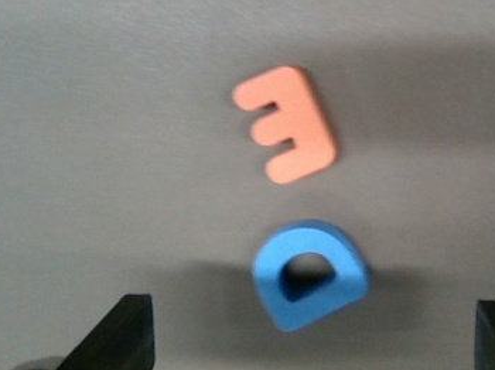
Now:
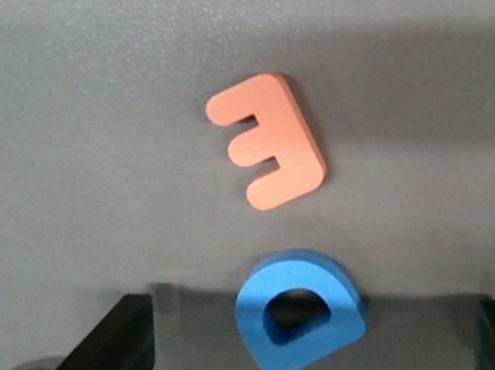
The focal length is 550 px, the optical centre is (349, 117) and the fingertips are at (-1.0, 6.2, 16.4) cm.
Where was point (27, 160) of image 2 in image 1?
[76, 136]
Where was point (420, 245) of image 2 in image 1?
[421, 222]
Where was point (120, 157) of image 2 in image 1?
[156, 136]
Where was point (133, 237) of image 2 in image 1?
[164, 207]
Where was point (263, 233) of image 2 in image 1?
[280, 204]
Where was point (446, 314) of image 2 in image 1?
[444, 283]
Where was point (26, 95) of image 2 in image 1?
[78, 81]
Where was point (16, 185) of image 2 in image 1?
[64, 160]
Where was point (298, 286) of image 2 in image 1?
[309, 250]
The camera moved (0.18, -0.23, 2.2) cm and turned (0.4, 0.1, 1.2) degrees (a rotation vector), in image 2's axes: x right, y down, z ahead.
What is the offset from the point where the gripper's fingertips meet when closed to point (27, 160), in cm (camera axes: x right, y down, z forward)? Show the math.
Match in image 1: (76, 136)
Lens distortion: small
Corrected for the turn = (76, 136) rotated by (-0.4, -0.1, -1.2) degrees = (75, 146)
Shift in x = 75 - 27 = 48 px
Pixels from centre = 75 - 349 = -274 px
Depth = (focal length × move right - pixels from centre × move ahead) / shift = (550 × 0.18 - (-274) × 2.2) / 48 = (99 - (-602.8)) / 48 = 701.8 / 48 = 14.6 cm
Right of the camera = (x - centre x) × depth / focal length = (27 - 349) × 14.6 / 550 = -8.5 cm
Down from the camera = (y - centre y) × depth / focal length = (160 - 117) × 14.6 / 550 = 1.1 cm
Offset = (right, down, depth) - fingertips = (-8.5, 1.1, 14.6) - (-1.0, 6.2, 16.4) = (-7.5, -5.1, -1.8) cm
Is that point where the fingertips would close? no
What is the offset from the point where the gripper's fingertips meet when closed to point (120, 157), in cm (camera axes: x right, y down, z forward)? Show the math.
Match in image 1: (156, 136)
Lens distortion: small
Corrected for the turn = (156, 136) rotated by (-0.4, -0.1, -1.2) degrees = (155, 144)
Shift in x = 155 - 120 = 35 px
Pixels from centre = 155 - 349 = -194 px
Depth = (focal length × move right - pixels from centre × move ahead) / shift = (550 × 0.18 - (-194) × 2.2) / 35 = (99 - (-426.8)) / 35 = 525.8 / 35 = 15.0 cm
Right of the camera = (x - centre x) × depth / focal length = (120 - 349) × 15.0 / 550 = -6.2 cm
Down from the camera = (y - centre y) × depth / focal length = (157 - 117) × 15.0 / 550 = 1.1 cm
Offset = (right, down, depth) - fingertips = (-6.2, 1.1, 15.0) - (-1.0, 6.2, 16.4) = (-5.2, -5.1, -1.4) cm
Is that point where the fingertips would close? no
